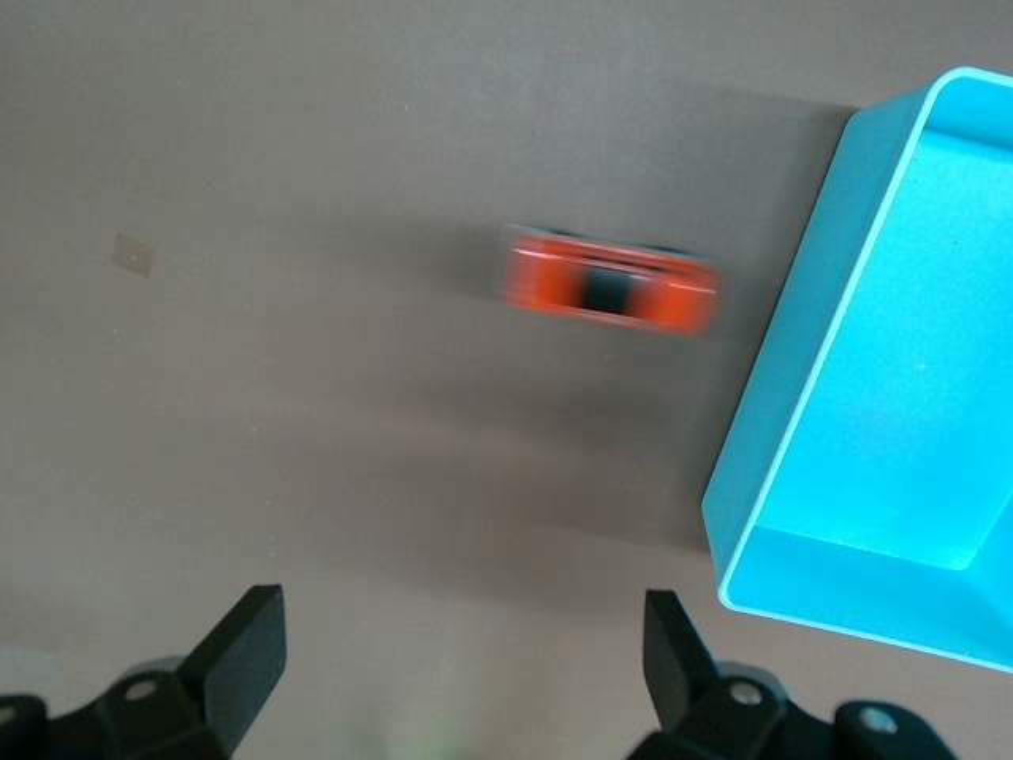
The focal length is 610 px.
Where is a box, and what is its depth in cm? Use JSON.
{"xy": [860, 513], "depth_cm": 47.3}
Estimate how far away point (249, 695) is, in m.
0.130
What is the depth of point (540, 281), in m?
0.393
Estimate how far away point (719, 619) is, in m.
0.517
